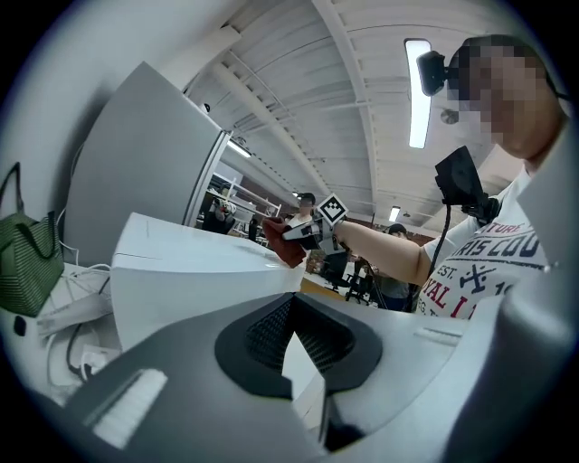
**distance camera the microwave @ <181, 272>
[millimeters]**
Around 136 mm

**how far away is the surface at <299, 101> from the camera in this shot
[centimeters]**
Around 154.1 cm

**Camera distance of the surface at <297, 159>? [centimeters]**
Around 281.2 cm

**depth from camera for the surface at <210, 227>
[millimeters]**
Around 1878 mm

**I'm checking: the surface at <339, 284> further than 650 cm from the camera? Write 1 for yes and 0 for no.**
0

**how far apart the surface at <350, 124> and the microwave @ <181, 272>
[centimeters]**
Around 245.1 cm

